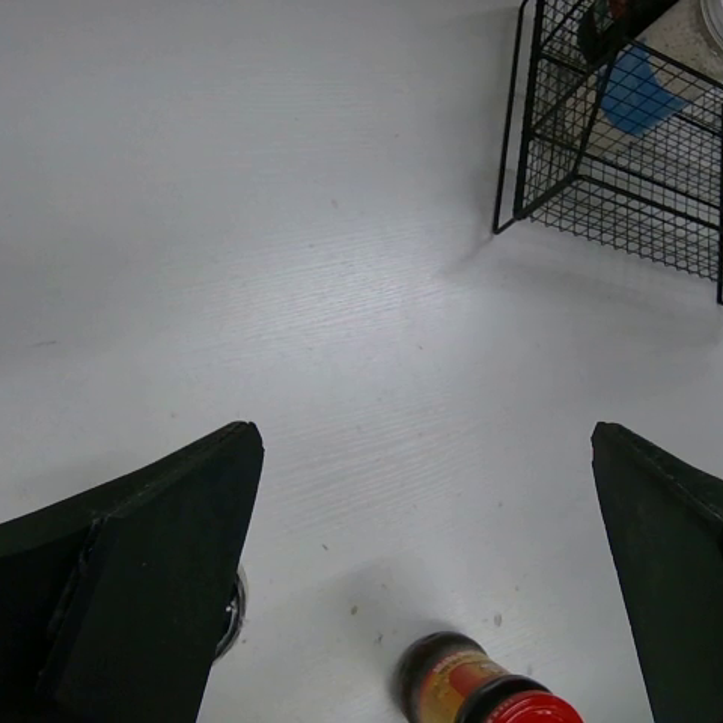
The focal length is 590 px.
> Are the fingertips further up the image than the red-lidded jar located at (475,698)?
Yes.
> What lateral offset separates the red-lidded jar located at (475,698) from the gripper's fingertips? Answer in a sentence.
Seen from the wrist camera, the red-lidded jar located at (475,698) is offset from the fingertips by 20 mm to the right.
